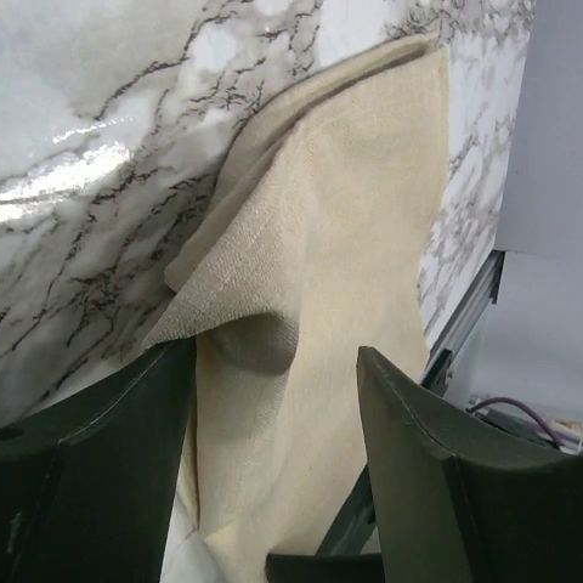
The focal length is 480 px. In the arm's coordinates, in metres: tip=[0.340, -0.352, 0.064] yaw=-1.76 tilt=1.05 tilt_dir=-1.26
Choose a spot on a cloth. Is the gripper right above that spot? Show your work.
Cloth: at (295, 273)
Spot straight below the gripper: (238, 343)
Error right in the picture ≈ 0.021 m
Error up in the picture ≈ 0.019 m
Picture right, in the arm's axes = (cos(yaw), sin(yaw)) = (cos(-1.76), sin(-1.76)) = (-0.188, -0.982)
Picture up, in the arm's axes = (-sin(yaw), cos(yaw)) = (0.982, -0.188)
Move = error right · picture right + error up · picture up = 0.021 · (-0.188, -0.982) + 0.019 · (0.982, -0.188) = (0.015, -0.024) m
New position = tip + move = (0.340, -0.352) + (0.015, -0.024) = (0.355, -0.376) m
Length of the move = √(0.015² + (-0.024)²) = 0.028 m
Lined up (within 0.02 m)? 0.028 ≥ 0.02, so no
